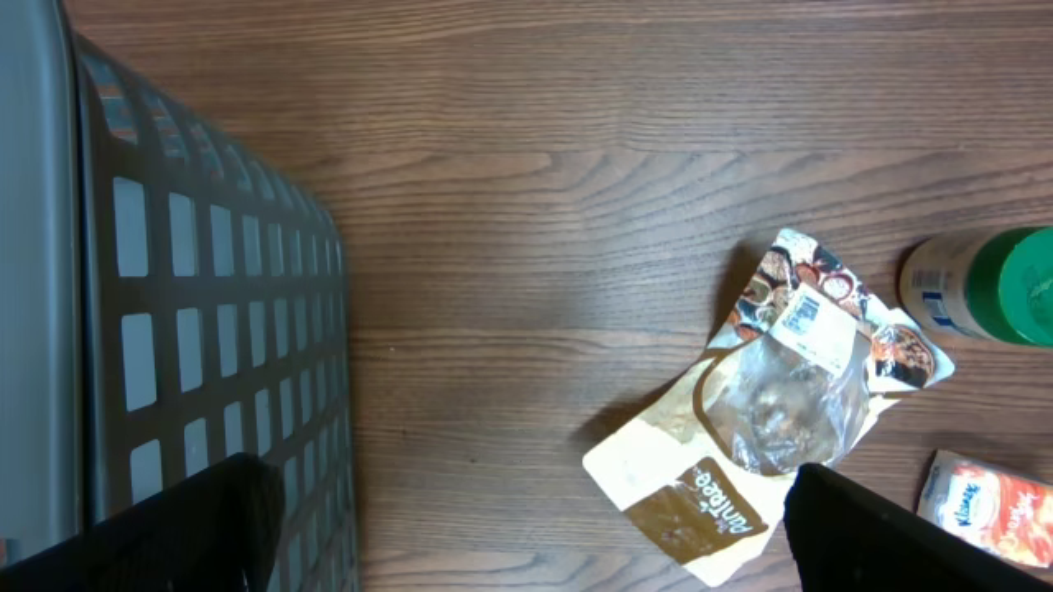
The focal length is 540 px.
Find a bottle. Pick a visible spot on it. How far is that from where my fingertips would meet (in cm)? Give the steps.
Where the fingertips would meet: at (523, 487), depth ≈ 9.5 cm
Bottle: at (978, 272), depth ≈ 29.2 cm
Forward = object depth - fingertip depth = 29.2 - 9.5 = 19.7 cm
Right of the fingertips ≈ 25.0 cm
Down from the fingertips ≈ -4.8 cm
Straight-line distance = sqrt(forward^2 + right^2 + down^2) = sqrt(19.7^2 + 25.0^2 + (-4.8)^2) = 32.2 cm
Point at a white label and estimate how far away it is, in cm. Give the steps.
Position in the image: (813, 329)
Edge pixels: (787, 309), (851, 351)
Apparent size = sqrt((851 - 787)^2 + (351 - 309)^2) = 77 px
True size ≈ 4.8 cm
Distance from the camera = focal length * true size / apparent size = 540 * 4.8 / 77 = 33.7 cm
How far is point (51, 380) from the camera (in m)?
0.10
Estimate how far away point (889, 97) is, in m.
0.36
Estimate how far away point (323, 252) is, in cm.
31.5
